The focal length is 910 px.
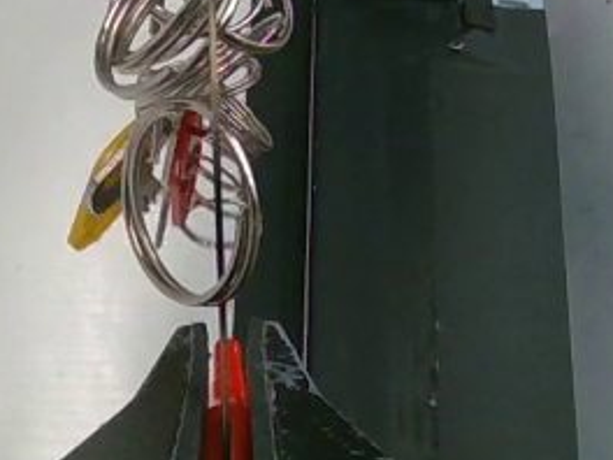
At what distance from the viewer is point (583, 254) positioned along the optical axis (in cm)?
47.4

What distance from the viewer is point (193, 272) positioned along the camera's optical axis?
44.0 cm

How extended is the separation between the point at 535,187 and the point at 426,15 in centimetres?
11.3

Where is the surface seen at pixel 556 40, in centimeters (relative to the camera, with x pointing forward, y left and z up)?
(51.8, -13.8, 10.5)

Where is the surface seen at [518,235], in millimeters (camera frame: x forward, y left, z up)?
(469, -106, -3)

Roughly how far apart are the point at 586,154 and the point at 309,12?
16.7 cm

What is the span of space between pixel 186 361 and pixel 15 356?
0.314 m

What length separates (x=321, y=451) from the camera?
0.300 ft

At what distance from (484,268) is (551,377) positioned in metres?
0.061

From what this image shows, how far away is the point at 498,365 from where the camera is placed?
1.453 feet

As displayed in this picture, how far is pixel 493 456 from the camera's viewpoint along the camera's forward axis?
1.401ft

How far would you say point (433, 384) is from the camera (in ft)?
1.427

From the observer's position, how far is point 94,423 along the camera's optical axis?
1.336ft

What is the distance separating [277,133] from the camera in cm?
47.9

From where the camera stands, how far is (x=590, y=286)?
0.469 metres

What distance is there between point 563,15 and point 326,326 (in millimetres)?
232

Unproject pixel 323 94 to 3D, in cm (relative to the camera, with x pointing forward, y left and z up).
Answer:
(48.3, -0.8, 7.1)

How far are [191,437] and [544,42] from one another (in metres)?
0.457
